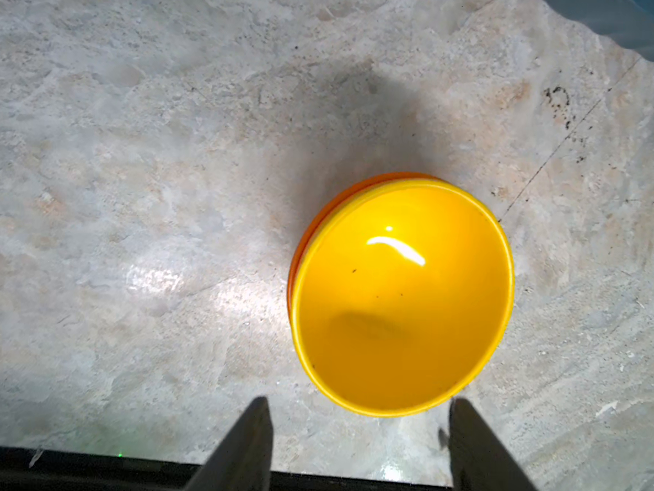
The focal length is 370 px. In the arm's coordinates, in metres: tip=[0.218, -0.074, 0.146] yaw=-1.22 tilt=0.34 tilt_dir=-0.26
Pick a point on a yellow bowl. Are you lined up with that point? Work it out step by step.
Yellow bowl: at (402, 298)
Spot straight below the gripper: (308, 245)
Offset right in the image: about 0.052 m
Offset up in the image: about -0.026 m
Image right, in the arm's axes = (cos(yaw), sin(yaw)) = (cos(-1.22), sin(-1.22)) = (0.344, -0.939)
Image up, in the arm's axes = (-sin(yaw), cos(yaw)) = (0.939, 0.344)
Move = offset right * image right + offset up * image up = 0.052 * (0.344, -0.939) + (-0.026) * (0.939, 0.344) = (-0.007, -0.058) m
New position = tip + move = (0.218, -0.074) + (-0.007, -0.058) = (0.211, -0.132) m
Length of the move = sqrt((-0.007)^2 + (-0.058)^2) = 0.058 m
Lined up (within 0.02 m)? 0.058 >= 0.02, so no
